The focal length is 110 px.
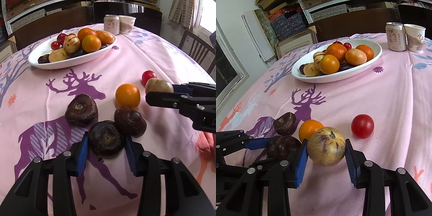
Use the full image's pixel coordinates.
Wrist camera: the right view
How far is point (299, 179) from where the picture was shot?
6.8 centimetres

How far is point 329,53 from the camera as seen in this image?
0.699 ft

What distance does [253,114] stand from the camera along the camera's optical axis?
0.962ft

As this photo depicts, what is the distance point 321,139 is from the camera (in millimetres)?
100

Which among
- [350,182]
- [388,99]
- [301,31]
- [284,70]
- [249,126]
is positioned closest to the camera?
[350,182]

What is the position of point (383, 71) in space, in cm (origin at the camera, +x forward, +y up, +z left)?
(21.4, 8.0, -12.8)

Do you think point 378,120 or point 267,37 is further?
point 267,37

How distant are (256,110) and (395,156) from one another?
355 mm

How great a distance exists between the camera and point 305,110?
0.213 m

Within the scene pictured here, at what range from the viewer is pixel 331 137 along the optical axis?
0.333ft

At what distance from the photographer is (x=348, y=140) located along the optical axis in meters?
0.110

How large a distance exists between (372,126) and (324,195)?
99 millimetres

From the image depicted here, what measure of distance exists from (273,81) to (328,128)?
36.9cm

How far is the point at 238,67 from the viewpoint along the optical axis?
105.9 centimetres

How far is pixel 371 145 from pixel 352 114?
0.193 ft

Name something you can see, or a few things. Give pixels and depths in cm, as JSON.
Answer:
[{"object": "pale yellow pepino melon", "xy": [326, 146], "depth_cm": 9.5}]

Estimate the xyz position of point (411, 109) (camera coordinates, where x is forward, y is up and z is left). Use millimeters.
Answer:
(132, 0, -129)

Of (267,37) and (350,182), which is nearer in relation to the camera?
(350,182)
